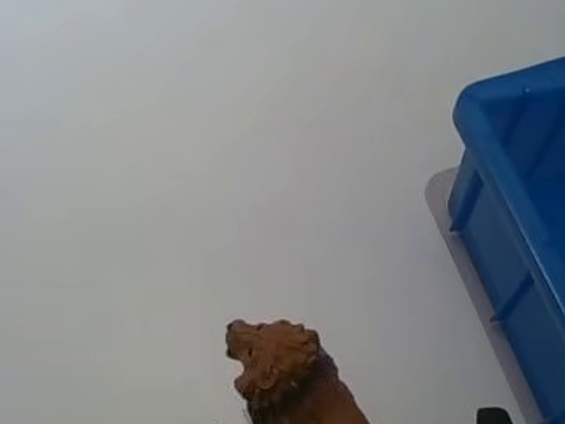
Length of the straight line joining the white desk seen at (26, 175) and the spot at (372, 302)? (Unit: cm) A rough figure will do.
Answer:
roughly 17 centimetres
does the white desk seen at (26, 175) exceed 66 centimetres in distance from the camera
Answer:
no
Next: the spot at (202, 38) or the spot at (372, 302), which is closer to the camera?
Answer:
Pretty sure it's the spot at (372, 302).
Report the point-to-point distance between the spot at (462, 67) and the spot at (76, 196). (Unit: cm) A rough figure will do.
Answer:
Just about 21 centimetres.
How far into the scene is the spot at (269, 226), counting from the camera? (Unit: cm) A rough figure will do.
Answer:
Looks like 29 centimetres.
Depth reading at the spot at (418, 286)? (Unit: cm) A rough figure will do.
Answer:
The spot at (418, 286) sits about 27 centimetres away.
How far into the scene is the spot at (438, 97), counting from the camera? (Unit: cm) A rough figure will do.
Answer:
It's roughly 33 centimetres from the lens.
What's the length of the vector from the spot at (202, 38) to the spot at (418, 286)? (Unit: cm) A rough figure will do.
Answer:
Straight line: 19 centimetres.
